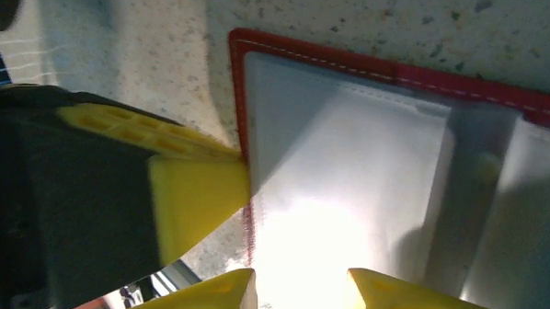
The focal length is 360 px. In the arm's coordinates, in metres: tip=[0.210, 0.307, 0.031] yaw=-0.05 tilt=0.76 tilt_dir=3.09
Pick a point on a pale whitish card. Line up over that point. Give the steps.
Pale whitish card: pixel (368, 177)
Where the gripper would land: (344, 250)
Offset right in the image ≈ 0.006 m
Offset up in the image ≈ 0.026 m
Image right, in the arm's axes = (cos(yaw), sin(yaw)) = (cos(-0.05), sin(-0.05)) = (0.999, -0.050)
Image up, in the arm's axes = (-sin(yaw), cos(yaw)) = (0.050, 0.999)
Move = offset right * image right + offset up * image up = 0.006 * (0.999, -0.050) + 0.026 * (0.050, 0.999) = (0.007, 0.026) m
New position = tip + move = (0.210, 0.307) + (0.007, 0.026) = (0.217, 0.333) m
Distance to move = sqrt(0.007^2 + 0.026^2) = 0.027 m
Already lined up (within 0.02 m)? 0.027 >= 0.02, so no
